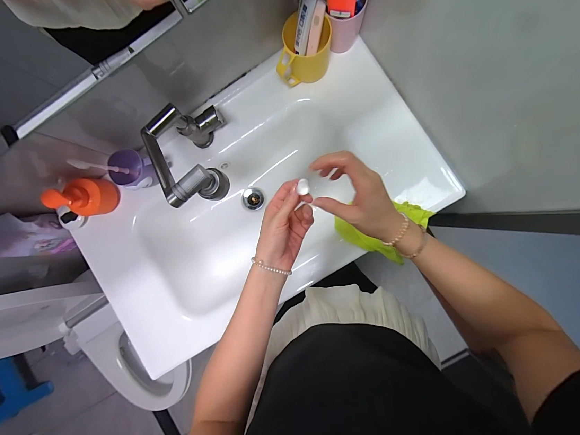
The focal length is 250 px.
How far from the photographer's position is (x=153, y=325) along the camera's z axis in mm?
581

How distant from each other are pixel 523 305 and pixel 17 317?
1179mm

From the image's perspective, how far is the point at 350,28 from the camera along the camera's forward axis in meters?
0.477

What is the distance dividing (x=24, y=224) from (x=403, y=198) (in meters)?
0.804

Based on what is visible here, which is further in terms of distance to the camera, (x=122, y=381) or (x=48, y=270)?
(x=48, y=270)

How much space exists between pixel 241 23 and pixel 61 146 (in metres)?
0.436

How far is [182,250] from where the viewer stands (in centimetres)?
63.7

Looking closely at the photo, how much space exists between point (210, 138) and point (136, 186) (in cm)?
19.1

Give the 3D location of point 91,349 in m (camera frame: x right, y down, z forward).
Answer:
(-0.800, 0.534, 0.993)

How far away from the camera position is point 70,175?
22.10 inches

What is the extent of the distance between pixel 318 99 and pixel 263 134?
145 mm

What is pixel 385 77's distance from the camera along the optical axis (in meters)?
0.519

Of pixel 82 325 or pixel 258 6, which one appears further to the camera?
pixel 82 325

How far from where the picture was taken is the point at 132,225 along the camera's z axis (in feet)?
1.952

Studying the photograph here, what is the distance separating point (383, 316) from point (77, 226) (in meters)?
0.698

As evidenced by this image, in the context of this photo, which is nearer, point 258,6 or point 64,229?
point 258,6

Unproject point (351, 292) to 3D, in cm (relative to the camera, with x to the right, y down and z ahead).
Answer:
(12.0, 14.6, 48.2)

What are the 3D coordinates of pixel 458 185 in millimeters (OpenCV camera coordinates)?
(346, -67, 506)

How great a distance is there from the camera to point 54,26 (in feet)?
1.813

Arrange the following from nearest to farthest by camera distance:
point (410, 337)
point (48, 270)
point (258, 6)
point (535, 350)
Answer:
point (535, 350) < point (410, 337) < point (258, 6) < point (48, 270)

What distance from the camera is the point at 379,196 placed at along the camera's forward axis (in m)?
0.283

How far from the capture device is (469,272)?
29.6 cm

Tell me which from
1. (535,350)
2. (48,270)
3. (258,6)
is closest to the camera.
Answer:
(535,350)
